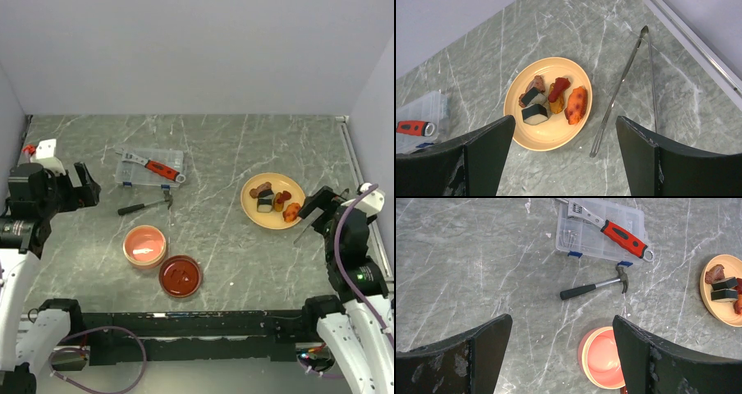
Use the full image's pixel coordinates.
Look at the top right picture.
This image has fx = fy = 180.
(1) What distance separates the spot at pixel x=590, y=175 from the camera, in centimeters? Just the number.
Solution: 31.1
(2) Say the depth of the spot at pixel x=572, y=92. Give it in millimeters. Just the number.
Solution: 355
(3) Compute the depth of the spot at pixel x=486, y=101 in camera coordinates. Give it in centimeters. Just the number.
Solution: 45.1
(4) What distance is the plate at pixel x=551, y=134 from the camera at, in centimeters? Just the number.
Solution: 35.5
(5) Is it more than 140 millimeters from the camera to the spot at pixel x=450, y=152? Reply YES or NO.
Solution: NO
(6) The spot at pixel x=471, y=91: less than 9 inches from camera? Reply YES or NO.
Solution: NO
